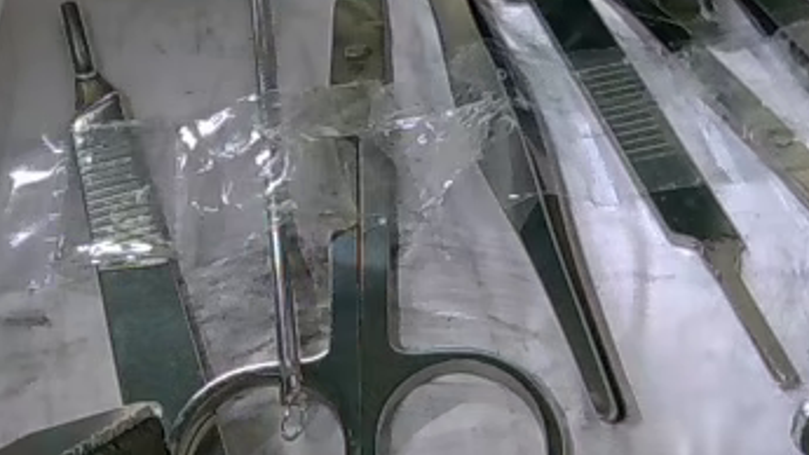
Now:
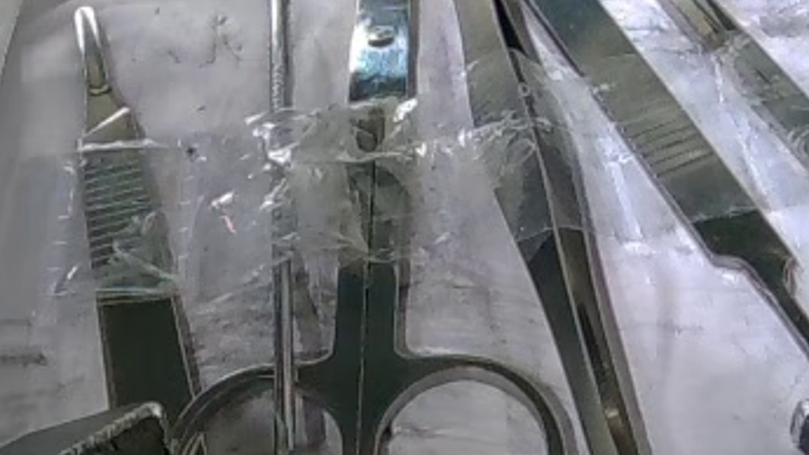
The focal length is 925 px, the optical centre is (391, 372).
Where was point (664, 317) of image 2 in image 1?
[639, 268]
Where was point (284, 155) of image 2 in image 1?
[274, 133]
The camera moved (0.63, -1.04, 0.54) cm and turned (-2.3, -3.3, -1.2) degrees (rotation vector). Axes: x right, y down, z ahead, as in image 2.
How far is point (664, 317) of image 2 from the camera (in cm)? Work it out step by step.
Same point in image 1: (639, 268)
Lens distortion: small
Corrected for the turn = (639, 268) rotated by (2.3, 3.3, 1.2) degrees = (701, 234)
Parallax in y = 234 - 317 = -83 px
Pixels from centre = 234 - 372 = -138 px
Depth = (focal length * move down - pixels from centre * move ahead) / parallax = (925 * (-1.04) - (-138) * 0.54) / (-83) = (-962 - (-74.52)) / (-83) = -887.48 / (-83) = 10.7 cm
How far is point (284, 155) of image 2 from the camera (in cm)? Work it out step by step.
Same point in image 1: (274, 133)
Lens distortion: small
Corrected for the turn = (274, 133) rotated by (2.3, 3.3, 1.2) degrees = (332, 93)
Parallax in y = 93 - 155 = -62 px
Pixels from centre = 93 - 372 = -279 px
Depth = (focal length * move down - pixels from centre * move ahead) / parallax = (925 * (-1.04) - (-279) * 0.54) / (-62) = (-962 - (-150.66)) / (-62) = -811.34 / (-62) = 13.1 cm
